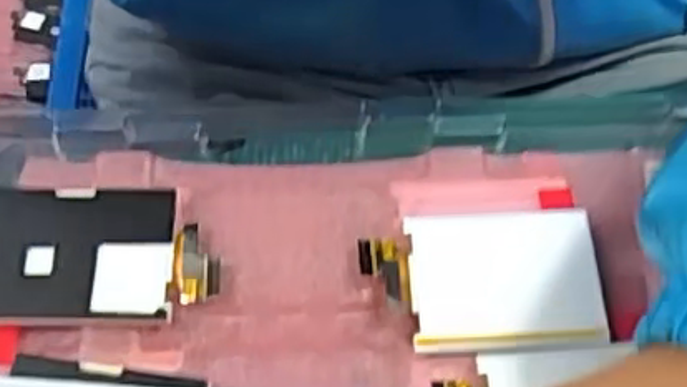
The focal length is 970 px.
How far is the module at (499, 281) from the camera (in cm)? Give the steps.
Opposite edges: (361, 274), (595, 257)
True span ≈ 5.9 cm
Span in pixels = √((595 − 361)² + (274 − 257)²) = 235 px
Distance from the camera = focal length × true span / span in pixels = 970 × 5.9 / 235 = 24.4 cm
